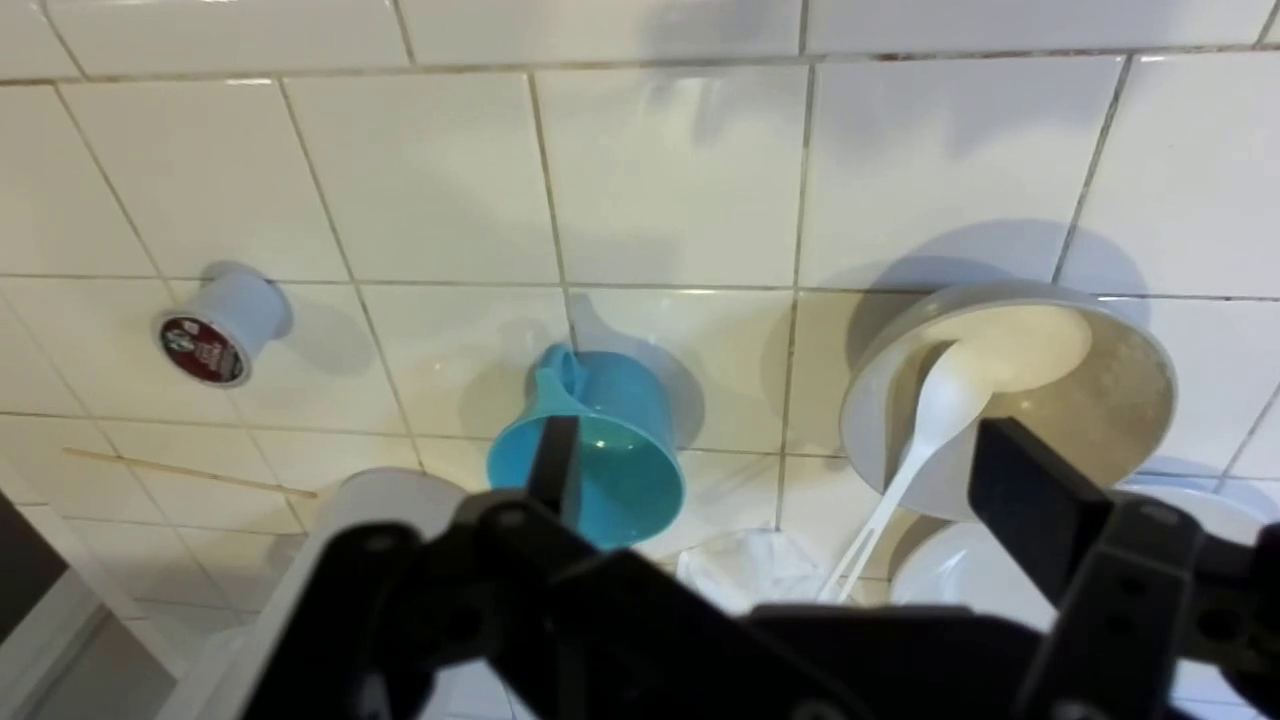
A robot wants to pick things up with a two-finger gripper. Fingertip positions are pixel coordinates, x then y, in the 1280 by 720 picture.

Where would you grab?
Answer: [[172, 267], [294, 360]]

